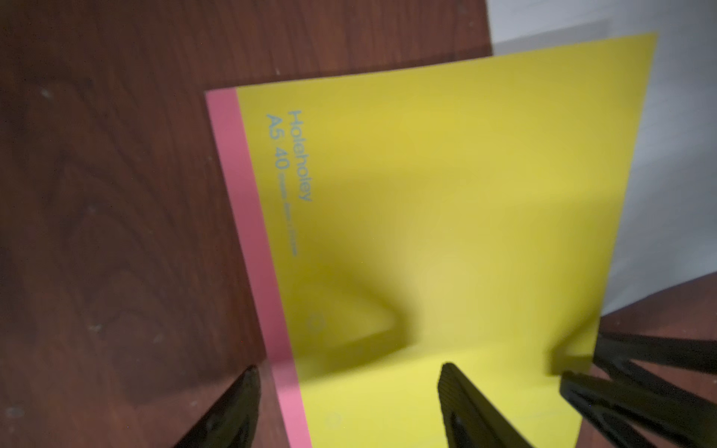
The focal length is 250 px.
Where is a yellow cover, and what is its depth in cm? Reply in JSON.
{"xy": [446, 193], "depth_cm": 9.6}
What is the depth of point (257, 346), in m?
0.105
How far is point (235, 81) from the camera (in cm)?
8.2
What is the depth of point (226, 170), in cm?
8.6
